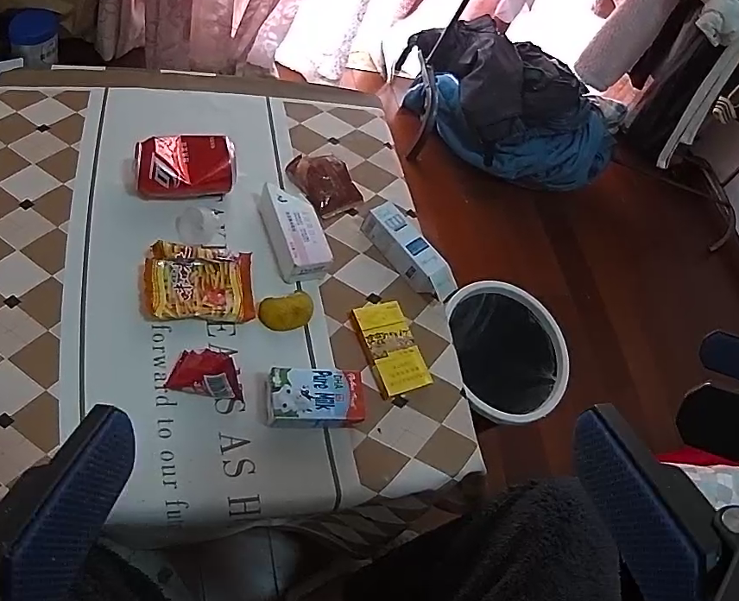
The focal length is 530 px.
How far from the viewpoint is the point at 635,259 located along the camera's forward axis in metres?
1.539

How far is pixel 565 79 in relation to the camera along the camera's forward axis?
127.5 centimetres

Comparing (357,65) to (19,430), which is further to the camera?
(357,65)

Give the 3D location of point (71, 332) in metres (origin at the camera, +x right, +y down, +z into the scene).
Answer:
(-0.271, 0.035, 0.430)

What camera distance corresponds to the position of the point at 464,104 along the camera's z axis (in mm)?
1253

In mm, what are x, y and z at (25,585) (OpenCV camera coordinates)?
(-55, 48, 64)

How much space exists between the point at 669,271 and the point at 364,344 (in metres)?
1.470

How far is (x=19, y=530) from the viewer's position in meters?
0.066

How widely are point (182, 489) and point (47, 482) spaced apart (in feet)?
1.192

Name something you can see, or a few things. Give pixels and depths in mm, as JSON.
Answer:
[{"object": "yellow box", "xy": [390, 349], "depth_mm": 536}, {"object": "small red wrapper", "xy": [204, 372], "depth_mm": 430}, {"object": "bin", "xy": [509, 346], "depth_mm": 954}, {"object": "milk carton", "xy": [313, 398], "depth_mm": 456}, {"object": "noodle packet", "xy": [198, 288], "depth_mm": 490}, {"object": "dented can", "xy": [185, 167], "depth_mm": 510}]

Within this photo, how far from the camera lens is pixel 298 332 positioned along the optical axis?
51.9 cm

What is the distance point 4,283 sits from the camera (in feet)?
1.386

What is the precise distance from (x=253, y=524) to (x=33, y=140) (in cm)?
48.3

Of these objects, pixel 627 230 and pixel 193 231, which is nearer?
pixel 193 231

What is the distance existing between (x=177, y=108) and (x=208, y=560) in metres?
0.659

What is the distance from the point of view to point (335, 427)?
1.591 feet

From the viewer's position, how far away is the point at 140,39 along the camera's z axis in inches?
45.90

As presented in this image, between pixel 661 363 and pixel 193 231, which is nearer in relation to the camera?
pixel 193 231
